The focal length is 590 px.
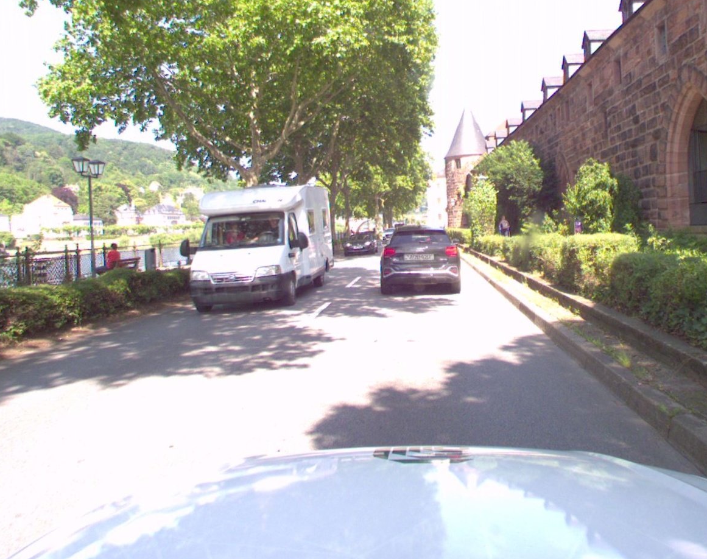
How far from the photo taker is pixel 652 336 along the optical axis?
5.52 meters

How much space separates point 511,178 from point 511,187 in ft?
1.92

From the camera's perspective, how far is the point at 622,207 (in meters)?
21.1

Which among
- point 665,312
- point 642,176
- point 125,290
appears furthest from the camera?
point 642,176

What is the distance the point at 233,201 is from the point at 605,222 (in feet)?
47.2

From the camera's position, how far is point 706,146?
19.1 metres

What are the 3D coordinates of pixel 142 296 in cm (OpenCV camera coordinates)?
(-440, 30, 1312)

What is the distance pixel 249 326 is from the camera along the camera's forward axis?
392 inches

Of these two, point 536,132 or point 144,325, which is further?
point 536,132

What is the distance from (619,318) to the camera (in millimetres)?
6548

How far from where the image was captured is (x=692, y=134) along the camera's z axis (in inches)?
733

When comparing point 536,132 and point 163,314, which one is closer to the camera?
point 163,314

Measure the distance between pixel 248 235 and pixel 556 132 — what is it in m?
26.5

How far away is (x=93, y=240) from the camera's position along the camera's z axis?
18.4 m

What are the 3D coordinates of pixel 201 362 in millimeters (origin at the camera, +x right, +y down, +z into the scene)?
(-1778, 939, 7410)

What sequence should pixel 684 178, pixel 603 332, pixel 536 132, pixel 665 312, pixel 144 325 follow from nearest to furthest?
pixel 665 312
pixel 603 332
pixel 144 325
pixel 684 178
pixel 536 132

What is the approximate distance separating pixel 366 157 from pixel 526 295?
159 feet

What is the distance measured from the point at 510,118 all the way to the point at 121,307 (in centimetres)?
5252

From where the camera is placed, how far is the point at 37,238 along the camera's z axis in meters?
17.9

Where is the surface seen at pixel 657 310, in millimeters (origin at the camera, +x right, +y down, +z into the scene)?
(3133, 309, 5839)

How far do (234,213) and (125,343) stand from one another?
4503 mm

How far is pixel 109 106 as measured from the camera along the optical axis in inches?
1153

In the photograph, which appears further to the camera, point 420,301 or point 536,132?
point 536,132
